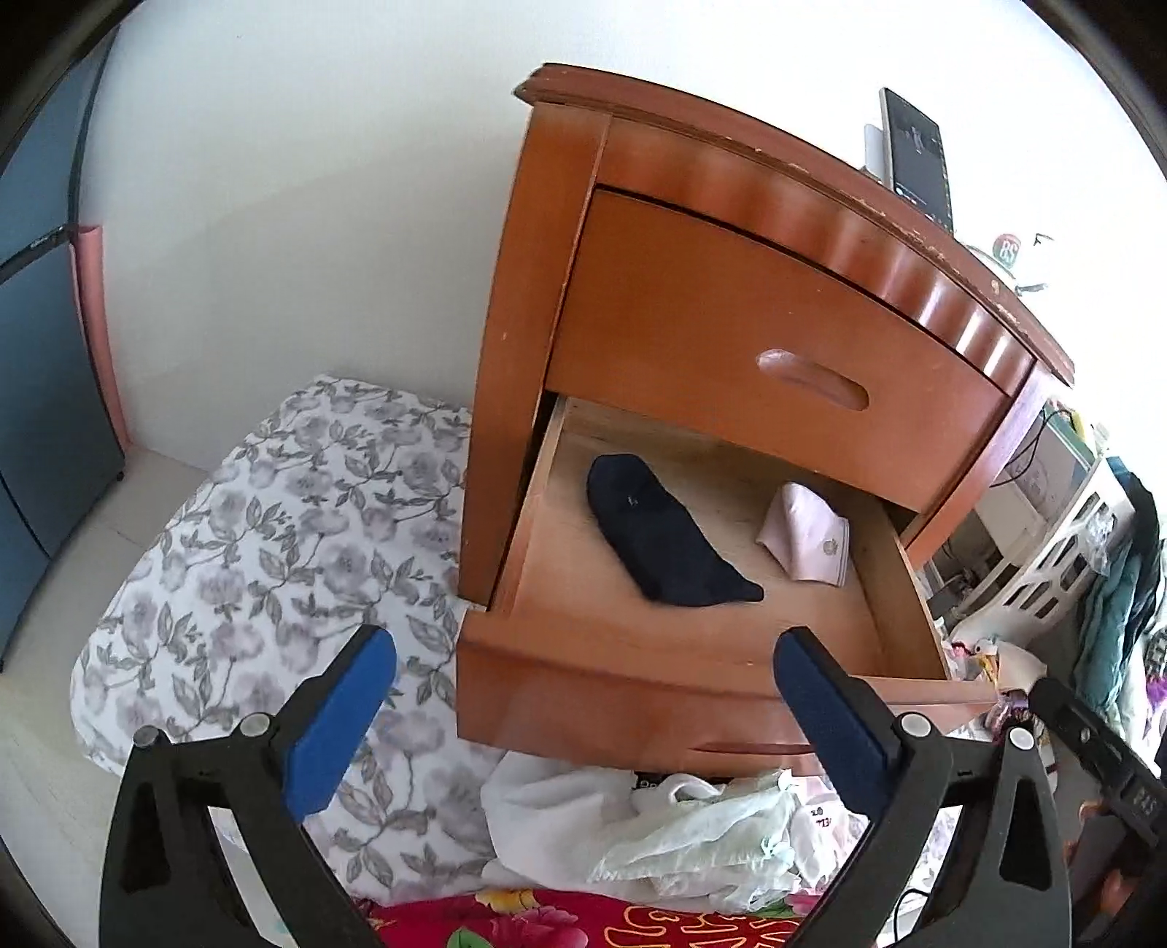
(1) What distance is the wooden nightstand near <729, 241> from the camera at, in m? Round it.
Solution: It's about 0.23 metres away.
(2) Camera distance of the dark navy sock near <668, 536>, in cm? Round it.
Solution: About 36 centimetres from the camera.
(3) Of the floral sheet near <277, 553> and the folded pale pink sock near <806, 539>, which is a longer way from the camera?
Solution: The floral sheet lies farther out.
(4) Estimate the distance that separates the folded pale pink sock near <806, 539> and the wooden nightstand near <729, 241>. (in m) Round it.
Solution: Straight line: 0.26 metres.
